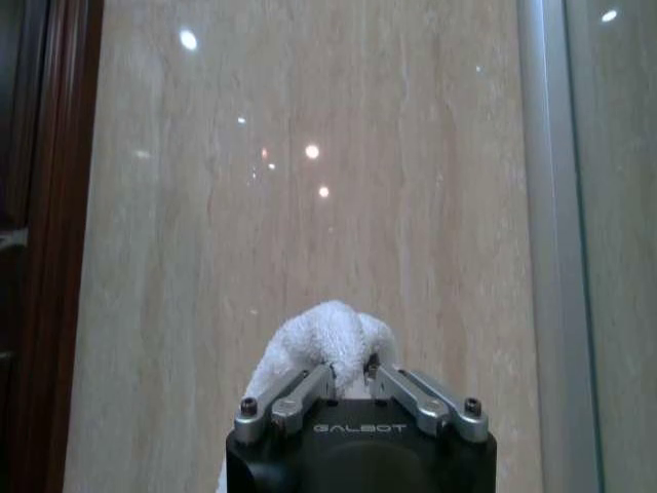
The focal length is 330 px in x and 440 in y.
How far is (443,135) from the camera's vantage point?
14.27 inches

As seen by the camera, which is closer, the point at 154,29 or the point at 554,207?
the point at 554,207

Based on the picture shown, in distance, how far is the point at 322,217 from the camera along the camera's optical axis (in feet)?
1.201

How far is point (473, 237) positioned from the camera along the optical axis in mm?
348

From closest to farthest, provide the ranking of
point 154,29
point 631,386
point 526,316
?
point 631,386, point 526,316, point 154,29

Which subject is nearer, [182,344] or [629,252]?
[629,252]

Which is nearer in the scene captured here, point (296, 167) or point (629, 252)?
point (629, 252)

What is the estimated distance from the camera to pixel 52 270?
37.0cm

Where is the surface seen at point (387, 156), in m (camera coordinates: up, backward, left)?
(0.079, -0.366, -0.060)

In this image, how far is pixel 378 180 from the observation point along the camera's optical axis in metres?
0.364

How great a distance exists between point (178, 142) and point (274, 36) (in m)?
0.148

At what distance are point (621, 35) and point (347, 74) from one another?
25.4cm

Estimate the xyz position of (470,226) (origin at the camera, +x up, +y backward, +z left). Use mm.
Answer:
(21, -350, -144)

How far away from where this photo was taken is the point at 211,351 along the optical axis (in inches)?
14.24

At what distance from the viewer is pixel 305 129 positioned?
379mm

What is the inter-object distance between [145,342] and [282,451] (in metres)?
0.317

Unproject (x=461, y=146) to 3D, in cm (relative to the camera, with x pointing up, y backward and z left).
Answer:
(8.6, -35.9, -13.9)

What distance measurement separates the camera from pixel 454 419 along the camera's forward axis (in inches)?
5.11

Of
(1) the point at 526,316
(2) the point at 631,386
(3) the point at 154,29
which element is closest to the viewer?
(2) the point at 631,386

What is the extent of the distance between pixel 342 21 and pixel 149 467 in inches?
16.95

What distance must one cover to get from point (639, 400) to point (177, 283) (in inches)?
17.04

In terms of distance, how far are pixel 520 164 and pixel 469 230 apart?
0.076 meters

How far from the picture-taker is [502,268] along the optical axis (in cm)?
34.2
